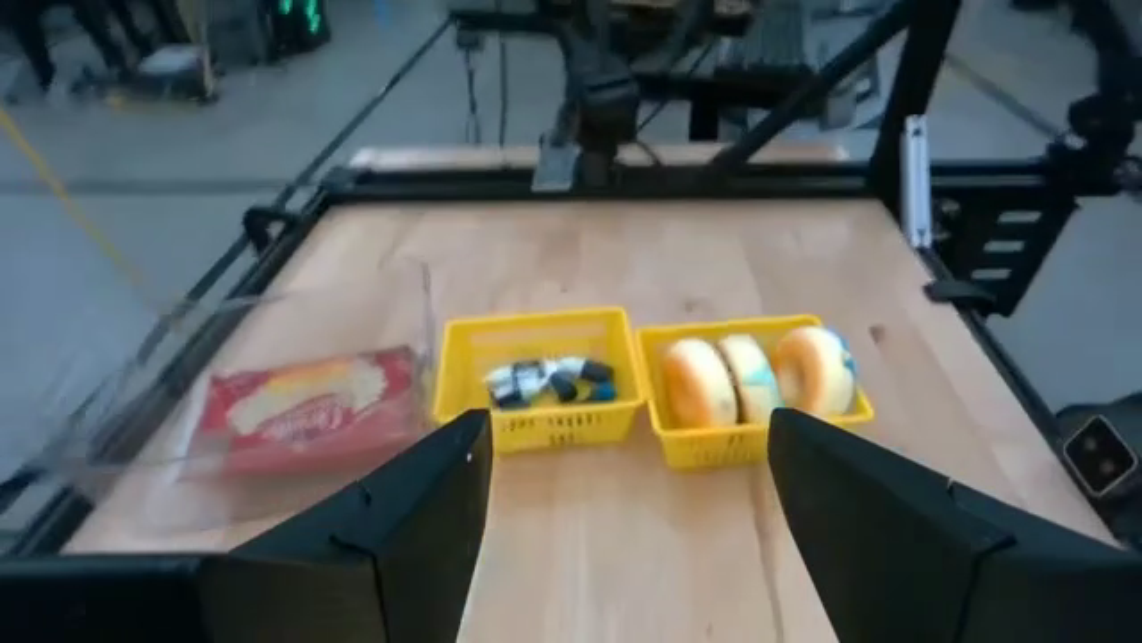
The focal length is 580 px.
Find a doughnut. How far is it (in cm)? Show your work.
Location: (696, 375)
Edges: (693, 340), (704, 425)
Apparent span = √((704 − 693)² + (425 − 340)²) = 86 px
True span ≈ 6.2 cm
Distance from the camera = focal length × true span ÷ apparent span = 580 × 6.2 ÷ 86 = 41.8 cm
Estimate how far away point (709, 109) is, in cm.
98.0
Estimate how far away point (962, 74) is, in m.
2.95
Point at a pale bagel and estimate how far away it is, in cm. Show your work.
Location: (755, 383)
Edges: (738, 335), (764, 422)
Apparent span = √((764 − 738)² + (422 − 335)²) = 91 px
True span ≈ 6.9 cm
Distance from the camera = focal length × true span ÷ apparent span = 580 × 6.9 ÷ 91 = 44.0 cm
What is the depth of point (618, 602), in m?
0.36
